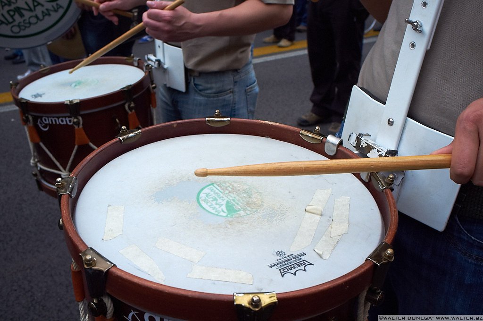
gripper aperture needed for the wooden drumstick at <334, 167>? 1.5 cm
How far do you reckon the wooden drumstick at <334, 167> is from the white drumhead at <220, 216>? 14.9 cm
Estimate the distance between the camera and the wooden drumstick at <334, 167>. 66.5 cm
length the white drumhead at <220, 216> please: 35.6 cm
